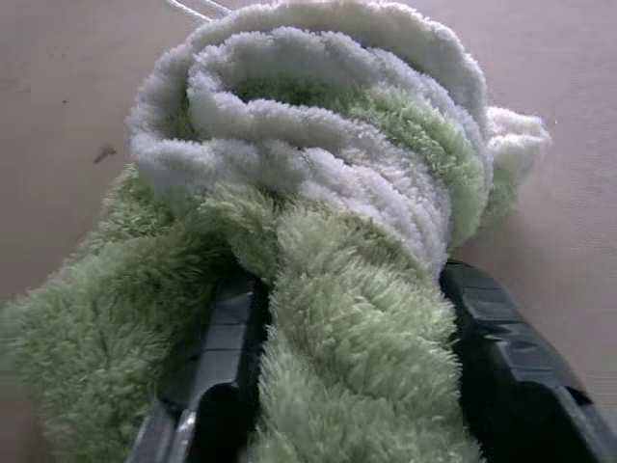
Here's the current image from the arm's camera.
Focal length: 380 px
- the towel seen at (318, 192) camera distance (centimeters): 6.6
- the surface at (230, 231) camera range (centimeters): 7.0
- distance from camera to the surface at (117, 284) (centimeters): 7.4
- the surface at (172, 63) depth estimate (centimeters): 8.1
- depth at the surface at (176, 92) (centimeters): 8.0
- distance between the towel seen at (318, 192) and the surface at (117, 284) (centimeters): 4.3
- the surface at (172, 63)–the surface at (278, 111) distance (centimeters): 2.8
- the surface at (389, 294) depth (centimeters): 6.0
